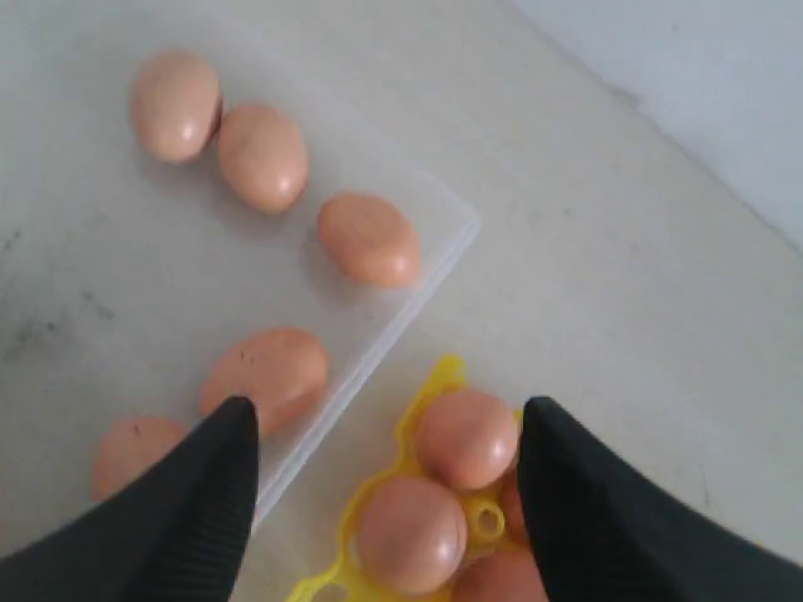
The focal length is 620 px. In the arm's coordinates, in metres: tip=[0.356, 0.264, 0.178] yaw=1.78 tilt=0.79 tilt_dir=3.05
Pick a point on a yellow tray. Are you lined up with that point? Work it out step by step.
Yellow tray: at (344, 582)
Spot straight below the gripper: (275, 489)
Offset right in the image ≈ 0.028 m
Offset up in the image ≈ -0.036 m
Image right, in the arm's axes = (cos(yaw), sin(yaw)) = (cos(1.78), sin(1.78)) = (-0.208, 0.978)
Image up, in the arm's axes = (-sin(yaw), cos(yaw)) = (-0.978, -0.208)
Move = offset right × image right + offset up × image up = 0.028 × (-0.208, 0.978) + (-0.036) × (-0.978, -0.208) = (0.029, 0.035) m
Target = tip + move = (0.356, 0.264) + (0.029, 0.035) = (0.385, 0.299) m
Distance to move = √(0.029² + 0.035²) = 0.045 m
Lined up (within 0.02 m)? 0.045 ≥ 0.02, so no
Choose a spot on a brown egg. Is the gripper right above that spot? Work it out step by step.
Brown egg: at (410, 523)
Spot straight below the gripper: (275, 489)
Offset right in the image ≈ 0.045 m
Offset up in the image ≈ -0.014 m
Image right, in the arm's axes = (cos(yaw), sin(yaw)) = (cos(1.78), sin(1.78)) = (-0.208, 0.978)
Image up, in the arm's axes = (-sin(yaw), cos(yaw)) = (-0.978, -0.208)
Move = offset right × image right + offset up × image up = 0.045 × (-0.208, 0.978) + (-0.014) × (-0.978, -0.208) = (0.004, 0.047) m
Target = tip + move = (0.356, 0.264) + (0.004, 0.047) = (0.360, 0.311) m
Distance to move = √(0.004² + 0.047²) = 0.047 m
Lined up (within 0.02 m)? 0.047 ≥ 0.02, so no
